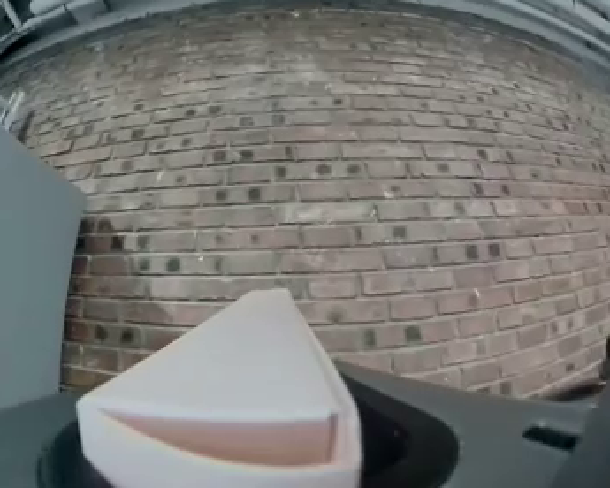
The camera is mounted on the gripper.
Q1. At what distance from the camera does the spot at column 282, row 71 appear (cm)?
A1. Close to 77.9 centimetres.

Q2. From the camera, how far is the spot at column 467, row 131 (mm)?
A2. Roughly 782 millimetres.

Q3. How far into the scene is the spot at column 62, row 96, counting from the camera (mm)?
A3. I'd say 688 millimetres.

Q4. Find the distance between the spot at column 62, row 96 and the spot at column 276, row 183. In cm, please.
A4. Around 96.5 centimetres.

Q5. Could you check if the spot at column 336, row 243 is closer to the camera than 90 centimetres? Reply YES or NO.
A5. YES

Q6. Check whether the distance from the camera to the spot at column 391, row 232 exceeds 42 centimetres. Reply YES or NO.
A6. YES

